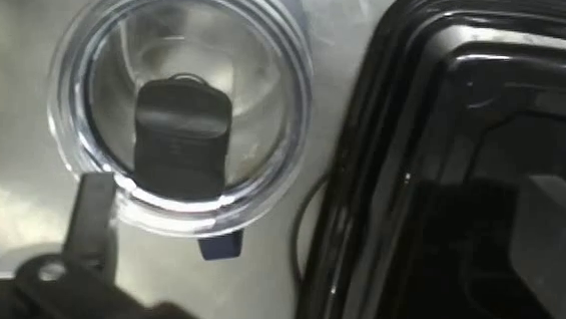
Q: Estimate the true distance between the spot at x=328, y=230 and the spot at x=466, y=102. Measure in centimeters.
A: 10cm.
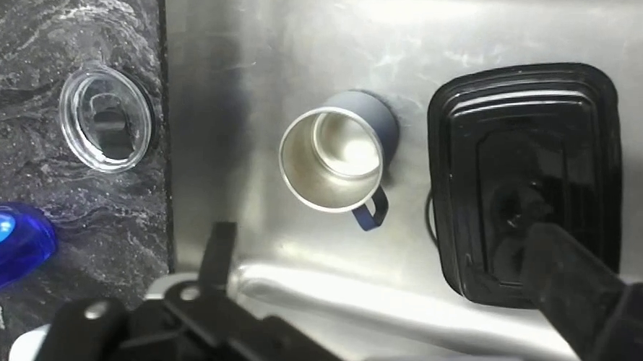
Q: Estimate the true distance between the spot at x=113, y=173 and the spot at x=501, y=158. Measure in centimeters.
A: 34cm.
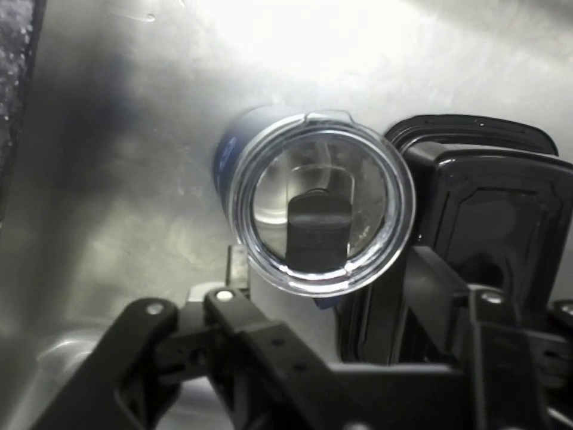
Q: Estimate the true distance between the spot at x=350, y=335 and the spot at x=142, y=270. Measure in centimeters.
A: 17cm.
